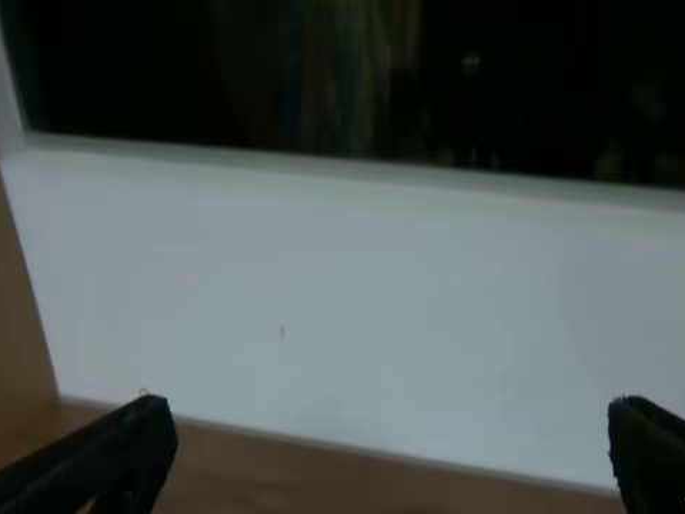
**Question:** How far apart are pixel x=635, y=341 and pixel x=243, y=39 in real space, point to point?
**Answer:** 51.9 cm

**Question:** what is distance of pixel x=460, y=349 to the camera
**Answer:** 53.2 cm.

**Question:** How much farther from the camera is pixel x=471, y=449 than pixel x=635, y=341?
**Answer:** My estimate is 10.7 cm.

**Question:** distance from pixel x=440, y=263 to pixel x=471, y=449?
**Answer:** It comes to 26.6 cm.

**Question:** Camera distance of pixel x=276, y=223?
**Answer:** Its depth is about 52.3 cm.

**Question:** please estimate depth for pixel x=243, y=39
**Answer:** Its depth is about 46.1 cm.

